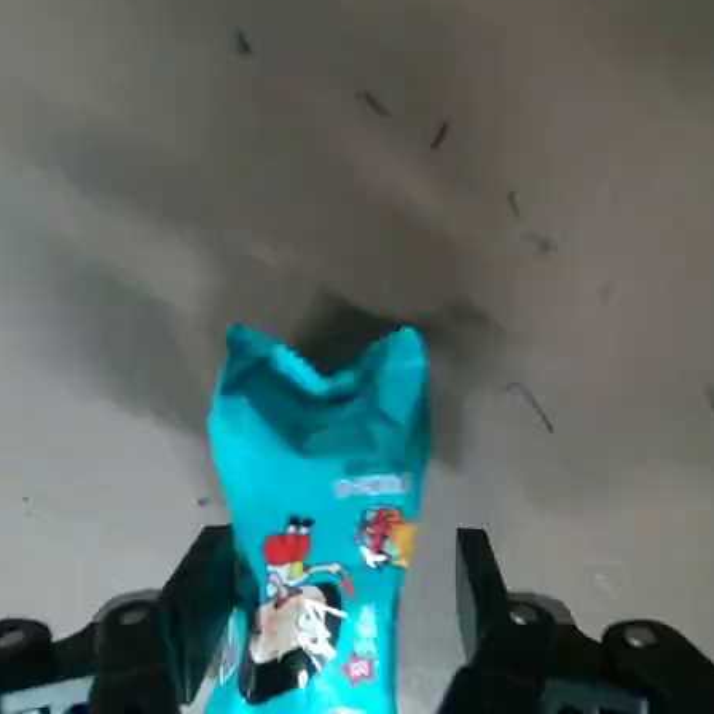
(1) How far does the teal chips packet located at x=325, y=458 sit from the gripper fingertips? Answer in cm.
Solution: 3.8
